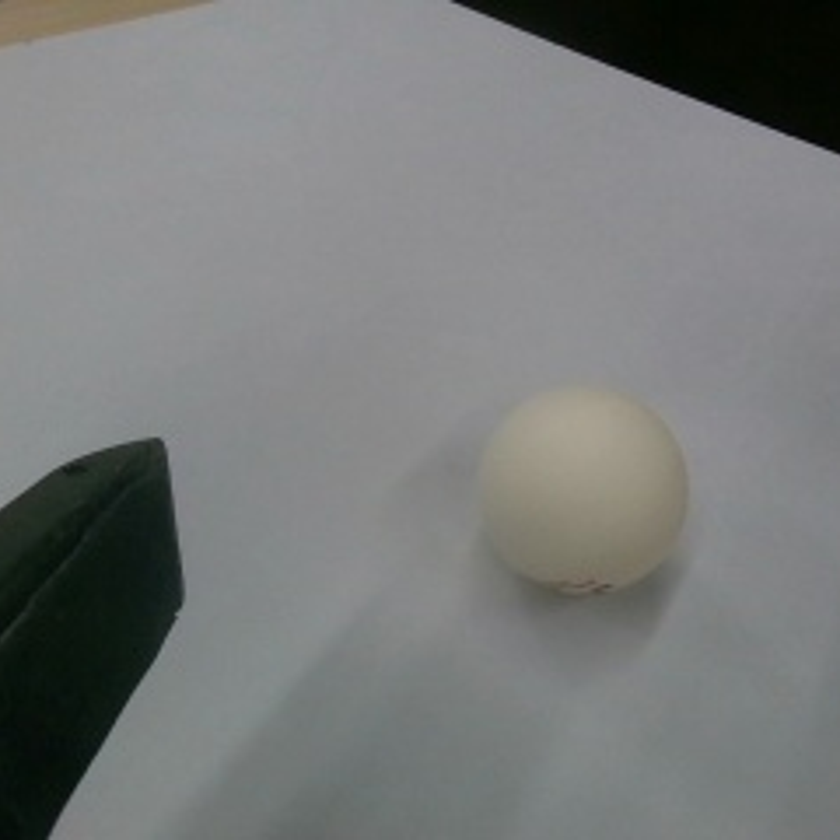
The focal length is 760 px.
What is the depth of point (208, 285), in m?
0.211
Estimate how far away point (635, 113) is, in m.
0.332
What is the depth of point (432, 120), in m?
0.300
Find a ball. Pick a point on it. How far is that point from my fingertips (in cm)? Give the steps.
Where the fingertips would meet: at (516, 471), depth ≈ 11.4 cm
Ball: at (582, 484), depth ≈ 13.2 cm
Forward = object depth − fingertip depth = 13.2 − 11.4 = 1.8 cm
Right of the fingertips ≈ 1.3 cm
Down from the fingertips ≈ 0.4 cm
Distance = √(forward² + right² + down²) = √(1.8² + 1.3² + 0.4²) = 2.3 cm
